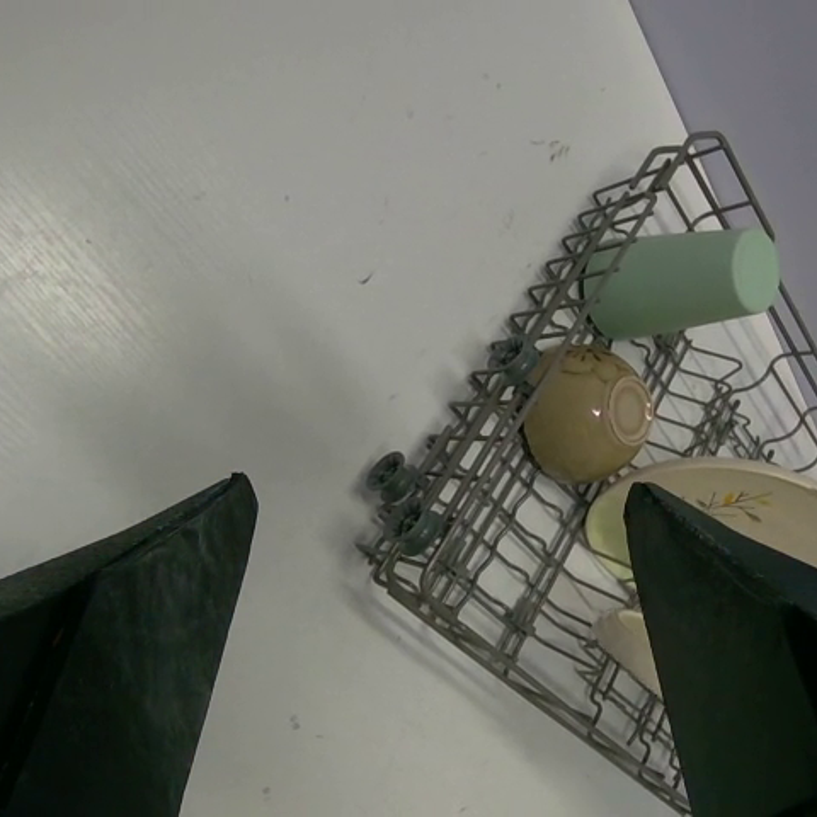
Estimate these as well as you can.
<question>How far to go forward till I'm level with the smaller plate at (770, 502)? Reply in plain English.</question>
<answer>The fingertips would draw even with the smaller plate at (770, 502) after a forward move of 6.5 inches.</answer>
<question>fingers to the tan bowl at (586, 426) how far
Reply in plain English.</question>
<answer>Distance from the claw tips to the tan bowl at (586, 426) is estimated at 13.4 inches.</answer>
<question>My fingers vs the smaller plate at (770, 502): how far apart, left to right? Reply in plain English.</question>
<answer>The side-to-side move that centers the gripper on the smaller plate at (770, 502) is 8.5 inches to the right.</answer>
